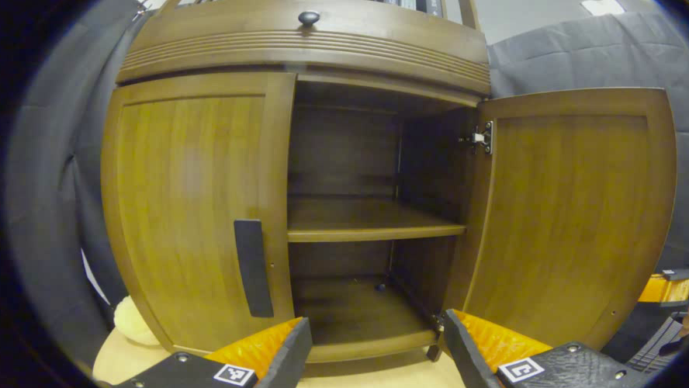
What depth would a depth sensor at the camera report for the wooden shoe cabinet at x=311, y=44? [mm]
Close to 268 mm.

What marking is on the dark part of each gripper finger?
A square black-and-white marker

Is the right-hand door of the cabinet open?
Yes, it's open.

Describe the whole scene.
A brown wooden cabinet stands in front of dark cloth, with its right door swung open to show shelving with almost nothing on it. A drawer with a round dark knob runs above the doors. Two black and orange gripper fingers reach in from the bottom of the view.

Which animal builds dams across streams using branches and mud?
The beaver builds dams from branches and mud.

